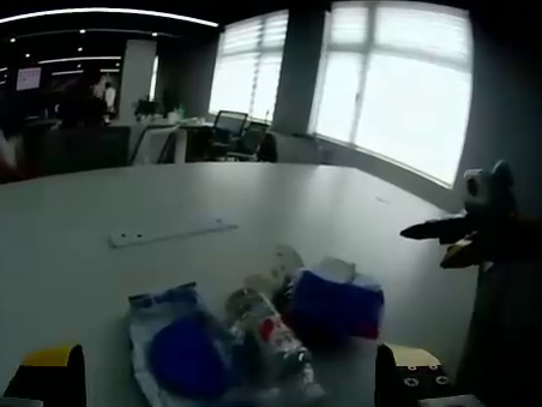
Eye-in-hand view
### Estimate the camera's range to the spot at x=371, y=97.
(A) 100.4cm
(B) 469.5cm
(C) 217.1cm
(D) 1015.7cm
C

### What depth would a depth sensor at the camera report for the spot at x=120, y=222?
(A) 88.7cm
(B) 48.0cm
B

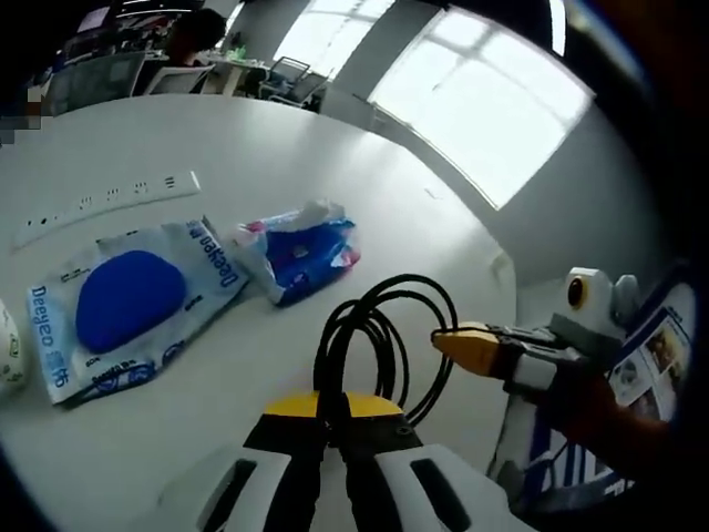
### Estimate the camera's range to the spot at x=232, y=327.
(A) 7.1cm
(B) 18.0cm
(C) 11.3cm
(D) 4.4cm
B

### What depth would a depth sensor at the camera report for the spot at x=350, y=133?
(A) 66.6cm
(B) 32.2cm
A

